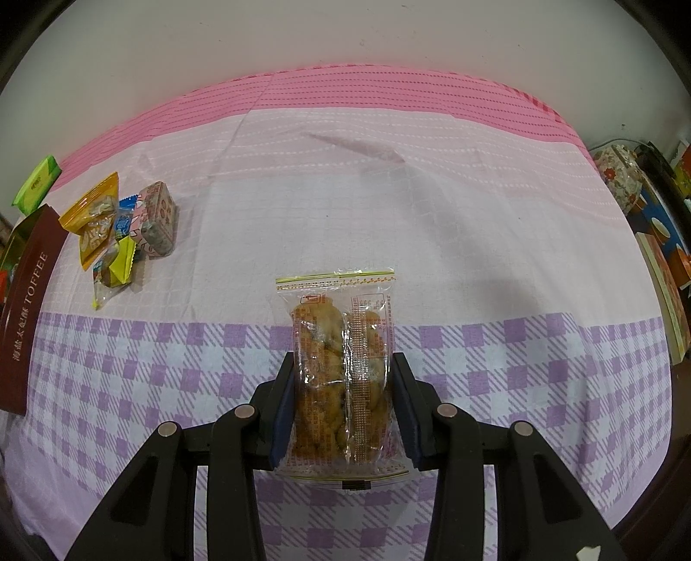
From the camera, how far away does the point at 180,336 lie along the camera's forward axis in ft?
0.43

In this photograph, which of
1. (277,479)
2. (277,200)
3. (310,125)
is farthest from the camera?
(310,125)

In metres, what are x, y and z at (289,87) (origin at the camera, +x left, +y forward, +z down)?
(0.071, 0.267, -0.268)

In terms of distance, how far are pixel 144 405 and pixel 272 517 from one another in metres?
0.10

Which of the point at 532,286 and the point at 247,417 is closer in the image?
the point at 247,417

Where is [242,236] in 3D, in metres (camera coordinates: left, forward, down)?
(0.065, 0.161, -0.037)

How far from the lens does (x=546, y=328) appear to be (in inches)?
4.60

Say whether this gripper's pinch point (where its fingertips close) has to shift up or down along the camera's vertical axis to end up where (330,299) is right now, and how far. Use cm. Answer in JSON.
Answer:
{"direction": "up", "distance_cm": 3.3}

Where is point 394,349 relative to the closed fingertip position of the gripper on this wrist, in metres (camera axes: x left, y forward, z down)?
(-0.025, 0.001, -0.008)

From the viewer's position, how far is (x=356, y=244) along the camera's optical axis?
15.7cm

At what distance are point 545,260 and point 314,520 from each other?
217 millimetres

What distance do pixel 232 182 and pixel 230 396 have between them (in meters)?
0.16

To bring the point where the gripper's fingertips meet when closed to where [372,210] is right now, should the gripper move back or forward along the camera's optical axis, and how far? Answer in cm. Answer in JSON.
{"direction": "forward", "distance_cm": 3.9}

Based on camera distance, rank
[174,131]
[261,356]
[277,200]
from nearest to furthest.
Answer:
[261,356]
[277,200]
[174,131]

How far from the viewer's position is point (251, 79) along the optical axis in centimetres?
29.1

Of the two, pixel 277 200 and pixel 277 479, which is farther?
pixel 277 200

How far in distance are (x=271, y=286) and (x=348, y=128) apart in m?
0.17

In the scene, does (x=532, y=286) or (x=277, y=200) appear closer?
(x=532, y=286)

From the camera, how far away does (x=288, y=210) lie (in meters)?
0.17

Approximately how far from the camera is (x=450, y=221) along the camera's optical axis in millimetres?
164

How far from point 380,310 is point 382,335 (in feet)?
0.04

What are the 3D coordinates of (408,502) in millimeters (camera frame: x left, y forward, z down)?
(-32, 97, 101)

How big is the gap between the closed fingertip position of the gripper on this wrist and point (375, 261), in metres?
0.06

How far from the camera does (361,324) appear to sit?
11.4 centimetres

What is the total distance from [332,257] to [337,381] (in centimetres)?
7.5

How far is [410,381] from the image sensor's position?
0.305 feet

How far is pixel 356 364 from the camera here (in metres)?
0.11
